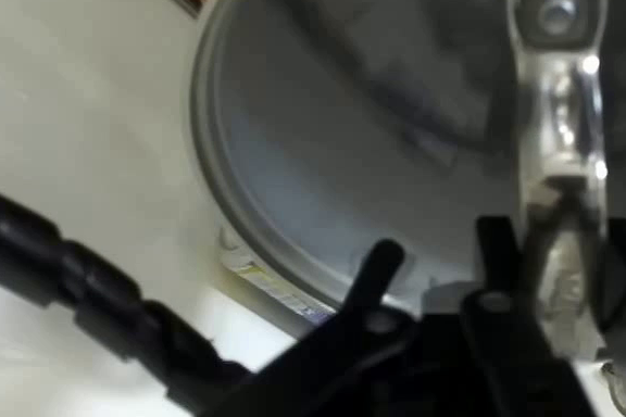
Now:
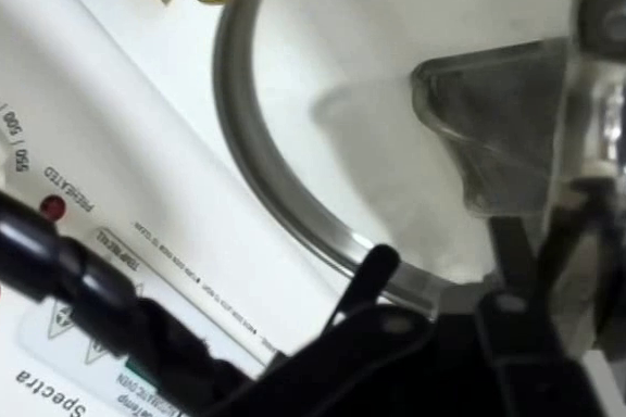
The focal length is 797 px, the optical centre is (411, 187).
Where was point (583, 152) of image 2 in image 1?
moved
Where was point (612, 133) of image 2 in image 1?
moved
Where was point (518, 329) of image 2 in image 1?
on the gripper
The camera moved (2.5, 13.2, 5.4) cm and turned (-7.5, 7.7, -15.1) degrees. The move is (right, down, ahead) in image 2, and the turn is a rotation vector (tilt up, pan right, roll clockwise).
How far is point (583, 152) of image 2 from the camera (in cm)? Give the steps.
Same point in image 1: it moved, so can't triangulate
Depth by eye ≈ 14.4 cm
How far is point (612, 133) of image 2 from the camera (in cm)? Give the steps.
Same point in image 1: it moved, so can't triangulate
Depth by eye ≈ 14.2 cm
